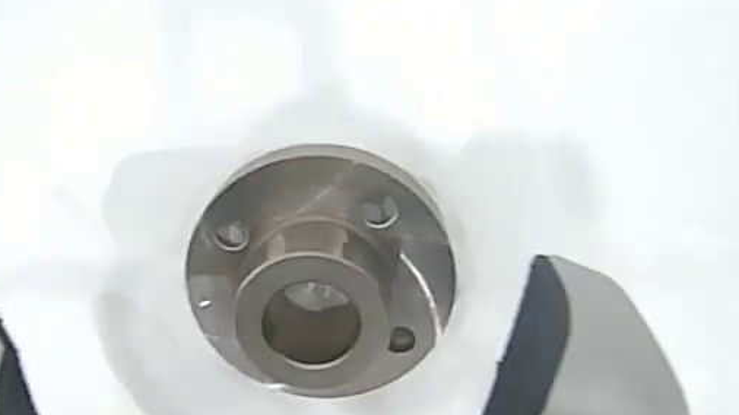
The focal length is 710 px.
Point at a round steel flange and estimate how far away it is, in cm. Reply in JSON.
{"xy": [317, 263], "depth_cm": 12.7}
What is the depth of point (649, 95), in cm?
12.4
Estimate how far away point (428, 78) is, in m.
0.128
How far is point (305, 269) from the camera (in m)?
0.128
